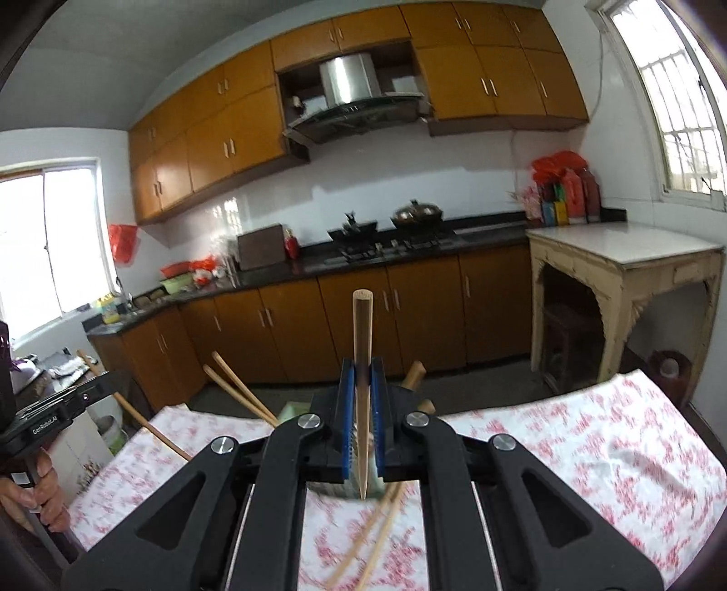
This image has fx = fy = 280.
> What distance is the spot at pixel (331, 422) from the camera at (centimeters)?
roughly 8.2 centimeters
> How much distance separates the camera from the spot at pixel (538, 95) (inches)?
roughly 45.6 inches
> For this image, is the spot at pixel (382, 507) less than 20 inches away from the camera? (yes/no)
yes
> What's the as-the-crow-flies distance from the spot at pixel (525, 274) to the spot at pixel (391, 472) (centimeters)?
roughly 155.4 centimeters
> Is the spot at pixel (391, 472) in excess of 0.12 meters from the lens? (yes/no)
no
